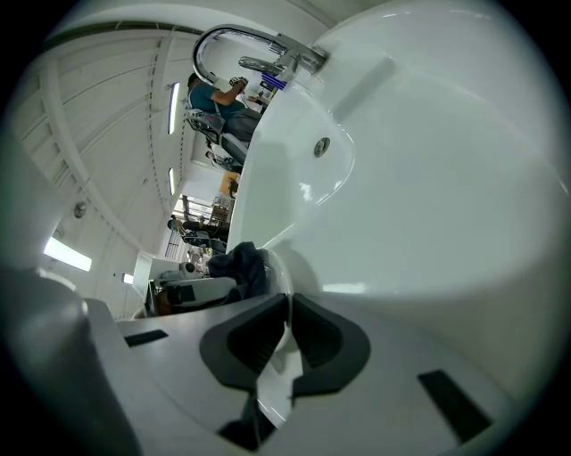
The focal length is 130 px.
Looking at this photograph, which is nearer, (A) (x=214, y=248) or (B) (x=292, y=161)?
(B) (x=292, y=161)

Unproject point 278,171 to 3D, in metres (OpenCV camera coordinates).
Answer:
(-0.032, -0.227, 0.518)

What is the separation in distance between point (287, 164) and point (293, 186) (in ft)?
0.479

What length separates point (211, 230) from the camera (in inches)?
87.64

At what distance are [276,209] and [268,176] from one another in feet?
0.531

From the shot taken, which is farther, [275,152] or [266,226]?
[275,152]

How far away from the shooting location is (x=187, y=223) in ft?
6.528

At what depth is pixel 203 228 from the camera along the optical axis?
7.031ft

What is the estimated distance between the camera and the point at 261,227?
385 millimetres

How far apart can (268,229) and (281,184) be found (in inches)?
7.60

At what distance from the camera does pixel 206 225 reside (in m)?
2.180

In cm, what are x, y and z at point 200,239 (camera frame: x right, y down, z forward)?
(-148.5, 19.7, 208.3)

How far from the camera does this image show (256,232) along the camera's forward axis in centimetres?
37.4

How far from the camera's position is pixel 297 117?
0.500 m

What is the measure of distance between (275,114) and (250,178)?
0.398 m

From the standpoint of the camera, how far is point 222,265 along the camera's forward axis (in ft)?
0.511

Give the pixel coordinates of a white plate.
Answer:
[279, 275]

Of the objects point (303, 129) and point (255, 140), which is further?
point (255, 140)
